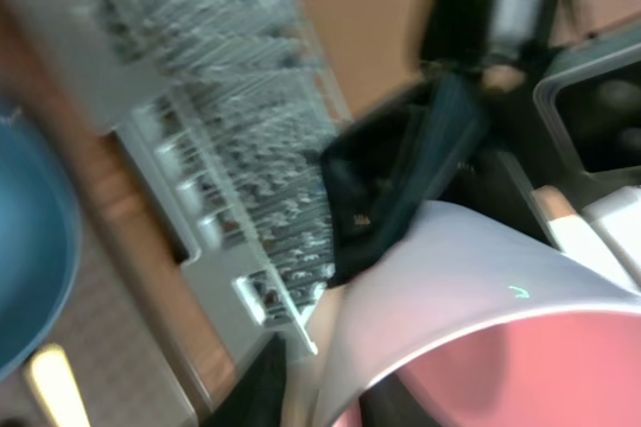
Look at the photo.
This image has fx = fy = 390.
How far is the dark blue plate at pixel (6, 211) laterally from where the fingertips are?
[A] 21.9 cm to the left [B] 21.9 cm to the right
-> [A] 21.9 cm to the left
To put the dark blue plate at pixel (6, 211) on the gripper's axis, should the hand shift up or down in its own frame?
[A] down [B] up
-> [A] down
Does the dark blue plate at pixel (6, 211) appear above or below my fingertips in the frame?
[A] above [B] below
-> [A] above
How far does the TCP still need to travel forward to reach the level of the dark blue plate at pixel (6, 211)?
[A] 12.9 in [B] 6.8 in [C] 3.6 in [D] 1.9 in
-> [B] 6.8 in
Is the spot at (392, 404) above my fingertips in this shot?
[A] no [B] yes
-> [A] no
